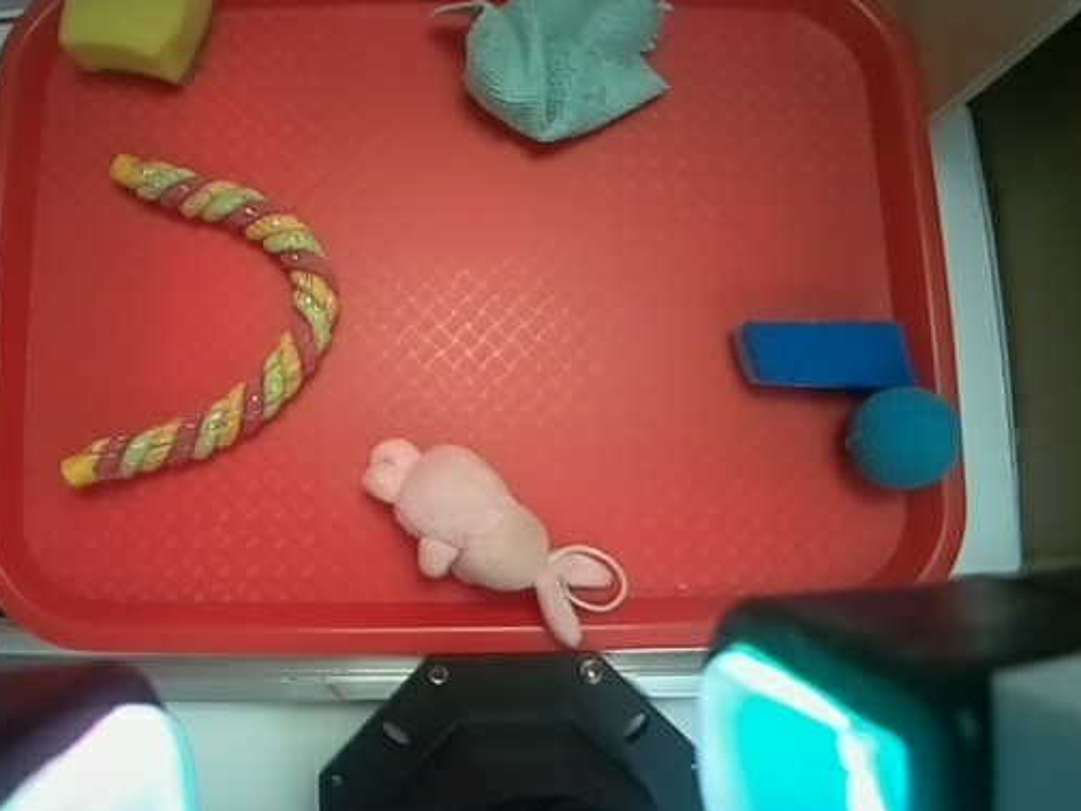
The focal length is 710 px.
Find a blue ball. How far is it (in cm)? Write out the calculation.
Pixel: (904, 439)
Endpoints: (846, 439), (960, 439)
Apparent size = 960 − 846 = 114 px
Real size ≈ 4.4 cm
Distance from the camera = focal length × real size / apparent size = 710 × 4.4 / 114 = 27.4 cm
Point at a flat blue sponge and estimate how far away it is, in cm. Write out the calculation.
Pixel: (823, 356)
Endpoints: (737, 357), (908, 357)
Apparent size = 908 − 737 = 171 px
Real size ≈ 7.4 cm
Distance from the camera = focal length × real size / apparent size = 710 × 7.4 / 171 = 30.7 cm
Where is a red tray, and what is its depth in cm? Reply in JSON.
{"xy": [446, 187], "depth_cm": 30.5}
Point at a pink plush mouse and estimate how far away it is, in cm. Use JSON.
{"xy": [476, 521], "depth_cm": 26.7}
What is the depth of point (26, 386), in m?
0.296
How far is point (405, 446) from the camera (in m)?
0.288
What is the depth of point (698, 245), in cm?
30.4
